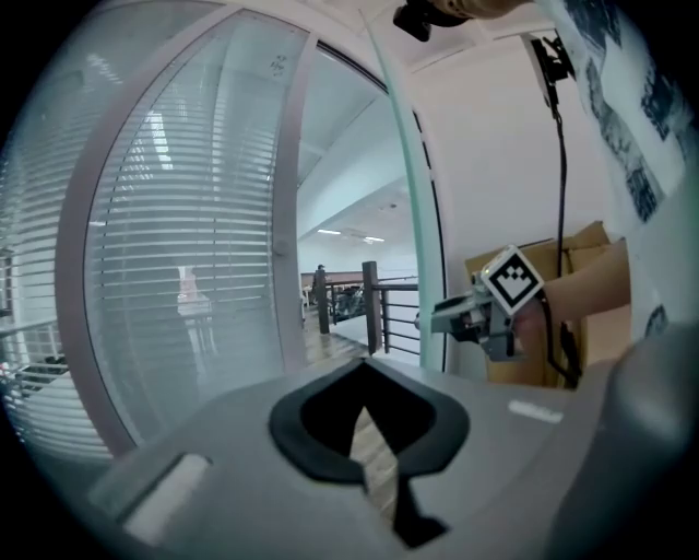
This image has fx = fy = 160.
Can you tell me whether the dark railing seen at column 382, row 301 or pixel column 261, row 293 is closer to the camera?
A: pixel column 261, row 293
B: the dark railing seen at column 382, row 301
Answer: A
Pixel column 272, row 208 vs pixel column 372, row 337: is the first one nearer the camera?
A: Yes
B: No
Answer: A
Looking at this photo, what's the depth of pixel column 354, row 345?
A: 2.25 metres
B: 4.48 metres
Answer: A
